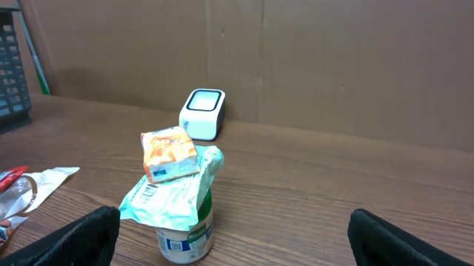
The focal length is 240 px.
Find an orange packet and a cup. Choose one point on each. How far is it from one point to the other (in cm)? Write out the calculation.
Orange packet: pixel (169, 154), depth ≈ 24.5 cm
Cup: pixel (184, 236), depth ≈ 25.1 cm
Offset across the image ≈ 8.9 cm
Depth offset = 25.1 - 24.5 = 0.6 cm
Straight-line distance = sqrt(offset across the image^2 + depth offset^2) = sqrt(8.9^2 + 0.6^2) = 8.9 cm
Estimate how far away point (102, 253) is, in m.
0.09
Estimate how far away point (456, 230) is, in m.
0.32
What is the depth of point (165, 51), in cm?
67.1
